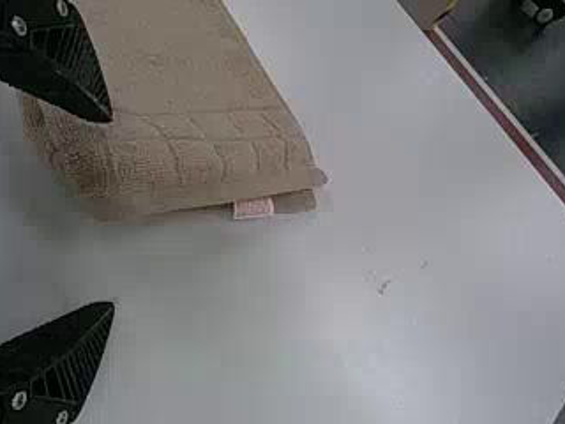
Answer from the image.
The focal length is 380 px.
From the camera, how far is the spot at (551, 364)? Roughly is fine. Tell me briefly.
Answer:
Depth: 317 mm.
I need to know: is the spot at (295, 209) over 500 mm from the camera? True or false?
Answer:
False
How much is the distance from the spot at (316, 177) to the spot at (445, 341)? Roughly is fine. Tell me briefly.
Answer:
Somewhere around 150 mm.
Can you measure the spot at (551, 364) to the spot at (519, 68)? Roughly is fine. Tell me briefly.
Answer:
About 3890 mm.
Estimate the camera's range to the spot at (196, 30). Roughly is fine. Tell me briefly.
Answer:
That's 308 mm.
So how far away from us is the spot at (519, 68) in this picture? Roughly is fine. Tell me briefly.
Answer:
Close to 3442 mm.
